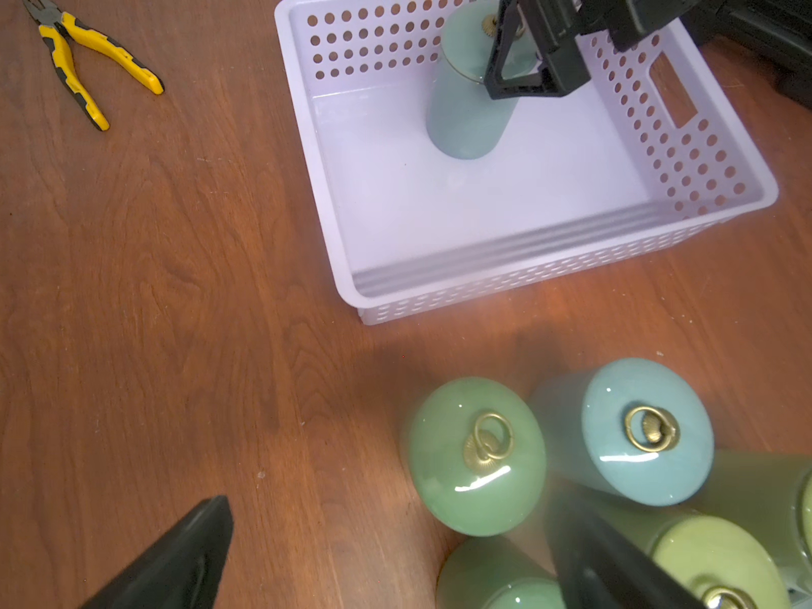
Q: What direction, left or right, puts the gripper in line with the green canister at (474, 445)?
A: Right for the green canister at (474, 445).
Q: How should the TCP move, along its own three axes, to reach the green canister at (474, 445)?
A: The fingertips will meet the green canister at (474, 445) after a gripper-frame move of 44 millimeters to the right, 55 millimeters down and 71 millimeters forward.
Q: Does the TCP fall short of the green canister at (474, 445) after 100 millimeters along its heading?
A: No.
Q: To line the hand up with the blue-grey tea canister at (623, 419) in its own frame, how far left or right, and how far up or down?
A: The gripper should go 133 millimeters to the right and 53 millimeters down.
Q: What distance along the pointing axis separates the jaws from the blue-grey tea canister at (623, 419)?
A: About 86 millimeters along the axis.
